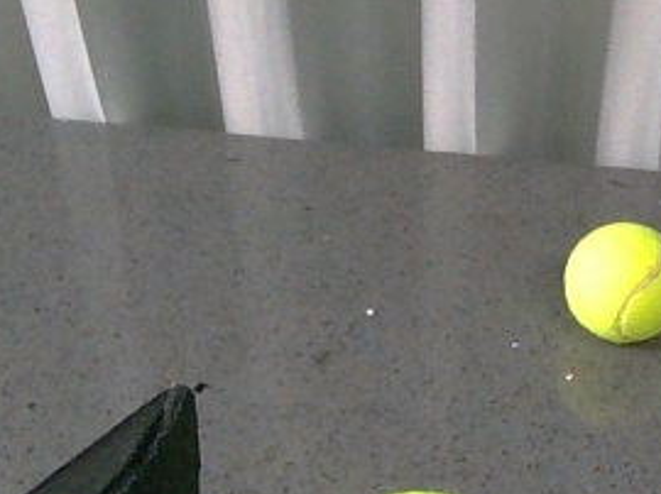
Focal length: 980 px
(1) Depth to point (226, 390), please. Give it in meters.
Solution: Approximately 0.522 meters.
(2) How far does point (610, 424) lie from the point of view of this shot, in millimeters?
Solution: Approximately 478 millimeters.
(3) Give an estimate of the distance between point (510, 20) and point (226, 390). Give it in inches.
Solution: Approximately 13.0 inches.
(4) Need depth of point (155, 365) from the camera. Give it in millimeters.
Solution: Approximately 544 millimeters.
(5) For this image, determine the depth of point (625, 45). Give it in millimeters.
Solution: Approximately 660 millimeters.
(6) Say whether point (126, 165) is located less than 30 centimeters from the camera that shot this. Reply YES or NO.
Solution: NO.
